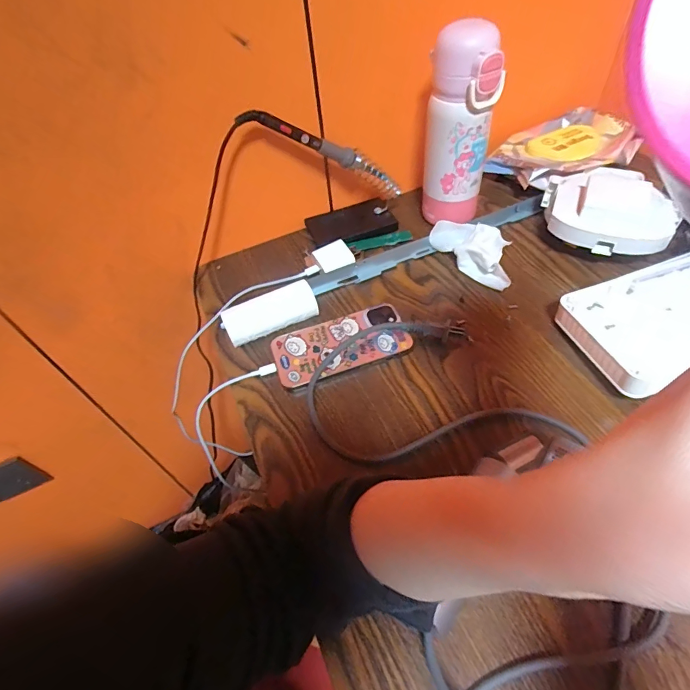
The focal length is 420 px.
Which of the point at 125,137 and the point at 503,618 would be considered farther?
the point at 125,137

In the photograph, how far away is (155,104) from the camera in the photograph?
0.43 m

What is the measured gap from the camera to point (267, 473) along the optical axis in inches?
15.00

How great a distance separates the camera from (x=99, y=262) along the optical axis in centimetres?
52.0

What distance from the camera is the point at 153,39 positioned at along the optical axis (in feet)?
1.21

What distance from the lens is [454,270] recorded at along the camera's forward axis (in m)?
0.52

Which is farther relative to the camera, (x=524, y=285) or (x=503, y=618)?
(x=524, y=285)

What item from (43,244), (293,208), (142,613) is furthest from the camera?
(293,208)

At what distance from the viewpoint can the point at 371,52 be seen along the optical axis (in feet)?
1.57

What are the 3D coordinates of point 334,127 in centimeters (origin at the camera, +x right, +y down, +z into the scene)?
(-1.2, -26.8, 51.8)

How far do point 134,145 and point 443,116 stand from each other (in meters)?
0.34

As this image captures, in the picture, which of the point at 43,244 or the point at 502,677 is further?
the point at 43,244

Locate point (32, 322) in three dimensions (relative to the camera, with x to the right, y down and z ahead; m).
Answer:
(-0.424, -0.030, 0.569)

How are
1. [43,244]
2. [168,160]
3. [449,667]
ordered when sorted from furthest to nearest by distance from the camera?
[168,160] > [43,244] > [449,667]

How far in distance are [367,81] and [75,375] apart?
64.6cm

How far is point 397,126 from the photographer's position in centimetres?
55.2

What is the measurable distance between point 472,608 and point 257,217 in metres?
0.49

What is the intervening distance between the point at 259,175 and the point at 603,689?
57.2cm

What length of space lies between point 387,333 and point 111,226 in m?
0.34

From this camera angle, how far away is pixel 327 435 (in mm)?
391

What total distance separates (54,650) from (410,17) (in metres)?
0.64

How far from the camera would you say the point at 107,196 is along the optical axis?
1.487 ft

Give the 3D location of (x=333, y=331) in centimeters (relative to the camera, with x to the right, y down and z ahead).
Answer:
(-1.3, -1.5, 46.6)
